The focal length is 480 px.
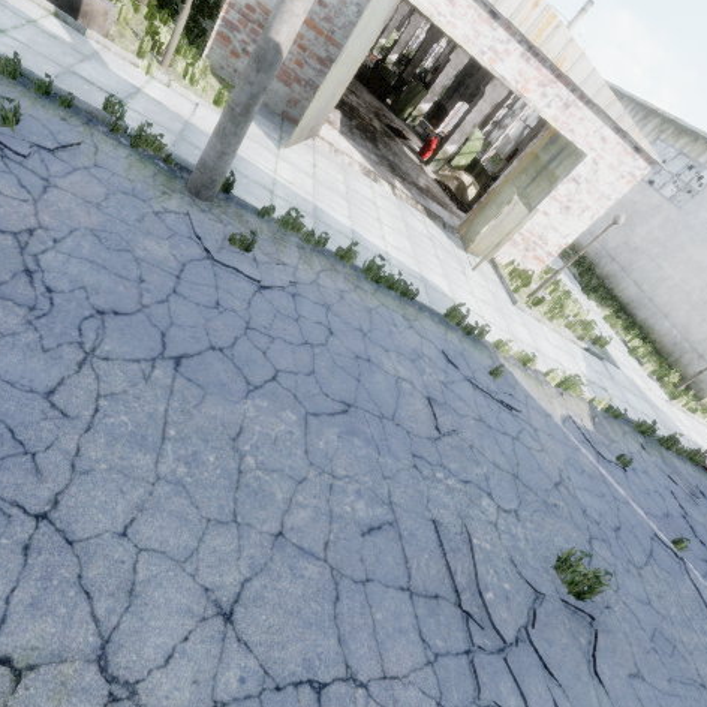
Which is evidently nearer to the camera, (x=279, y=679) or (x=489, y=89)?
(x=279, y=679)

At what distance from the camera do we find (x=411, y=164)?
18.7 metres

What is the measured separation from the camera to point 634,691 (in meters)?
6.22

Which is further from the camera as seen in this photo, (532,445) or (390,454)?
(532,445)

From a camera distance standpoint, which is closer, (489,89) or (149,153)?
(149,153)

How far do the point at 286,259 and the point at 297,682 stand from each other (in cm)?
607

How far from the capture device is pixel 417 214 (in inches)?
583

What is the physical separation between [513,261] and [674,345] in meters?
11.0

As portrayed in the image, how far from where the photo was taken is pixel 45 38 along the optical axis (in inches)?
320

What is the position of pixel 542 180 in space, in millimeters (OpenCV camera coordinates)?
(4982, -4581, 13058)

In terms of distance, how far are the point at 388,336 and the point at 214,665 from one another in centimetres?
589

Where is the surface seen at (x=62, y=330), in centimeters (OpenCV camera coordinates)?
(-285, -22, 450)

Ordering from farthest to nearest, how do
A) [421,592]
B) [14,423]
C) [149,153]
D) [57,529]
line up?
1. [149,153]
2. [421,592]
3. [14,423]
4. [57,529]

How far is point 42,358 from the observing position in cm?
418

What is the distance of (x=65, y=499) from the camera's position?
11.6 ft

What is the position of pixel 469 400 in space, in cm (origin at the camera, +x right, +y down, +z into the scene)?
(205, 85, 874)

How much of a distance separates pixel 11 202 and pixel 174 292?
2.00m

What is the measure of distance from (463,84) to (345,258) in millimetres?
24814

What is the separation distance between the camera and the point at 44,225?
17.2 feet

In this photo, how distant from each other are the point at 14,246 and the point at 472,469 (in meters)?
6.55

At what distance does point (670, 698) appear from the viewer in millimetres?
6576

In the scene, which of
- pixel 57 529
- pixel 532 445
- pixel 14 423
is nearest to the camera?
pixel 57 529

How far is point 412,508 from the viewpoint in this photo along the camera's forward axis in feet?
19.4
